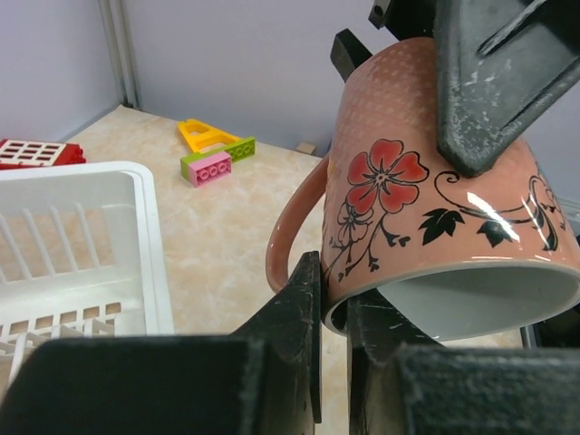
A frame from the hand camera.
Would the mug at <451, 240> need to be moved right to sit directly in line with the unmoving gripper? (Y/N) N
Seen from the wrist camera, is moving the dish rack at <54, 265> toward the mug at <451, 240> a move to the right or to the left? right
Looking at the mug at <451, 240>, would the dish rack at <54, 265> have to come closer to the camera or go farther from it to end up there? closer
